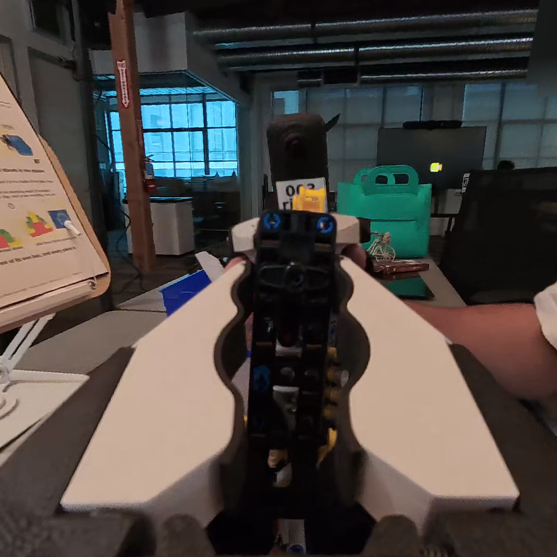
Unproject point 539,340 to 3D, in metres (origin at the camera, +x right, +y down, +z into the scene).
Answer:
(0.269, 0.066, 0.411)

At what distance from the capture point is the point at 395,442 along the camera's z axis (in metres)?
0.07

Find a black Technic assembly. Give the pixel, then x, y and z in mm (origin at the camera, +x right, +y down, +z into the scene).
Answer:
[293, 341], at (5, 20, 130)

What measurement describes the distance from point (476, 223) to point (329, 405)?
1.47 metres

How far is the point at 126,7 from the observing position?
4314 mm

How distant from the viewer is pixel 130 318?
0.84m

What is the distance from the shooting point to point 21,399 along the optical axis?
517 mm

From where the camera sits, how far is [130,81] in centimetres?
443.1

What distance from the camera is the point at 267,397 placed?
0.13 m

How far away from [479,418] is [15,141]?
0.60 m

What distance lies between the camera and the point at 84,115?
822mm

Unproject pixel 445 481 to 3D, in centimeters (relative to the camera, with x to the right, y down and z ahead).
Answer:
(2.7, 3.2, 6.3)

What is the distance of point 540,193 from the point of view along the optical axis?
48.89 inches
